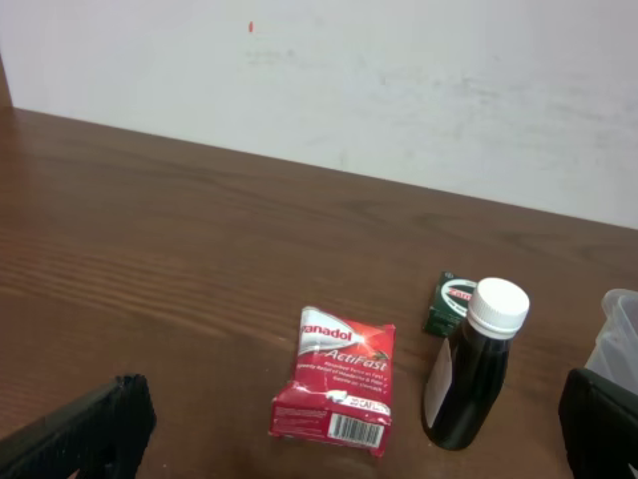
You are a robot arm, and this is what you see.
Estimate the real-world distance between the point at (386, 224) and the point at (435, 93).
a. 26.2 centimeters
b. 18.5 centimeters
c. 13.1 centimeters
b.
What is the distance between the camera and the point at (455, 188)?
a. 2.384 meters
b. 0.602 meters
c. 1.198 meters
b.
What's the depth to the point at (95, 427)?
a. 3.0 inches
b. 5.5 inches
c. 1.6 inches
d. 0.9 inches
a.
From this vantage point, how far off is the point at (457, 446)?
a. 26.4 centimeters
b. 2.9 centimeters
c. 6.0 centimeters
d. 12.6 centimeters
a.
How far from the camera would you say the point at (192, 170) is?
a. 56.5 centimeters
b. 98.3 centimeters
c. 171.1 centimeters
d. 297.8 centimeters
a.
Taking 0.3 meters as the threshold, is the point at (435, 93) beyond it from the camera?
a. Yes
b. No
a.
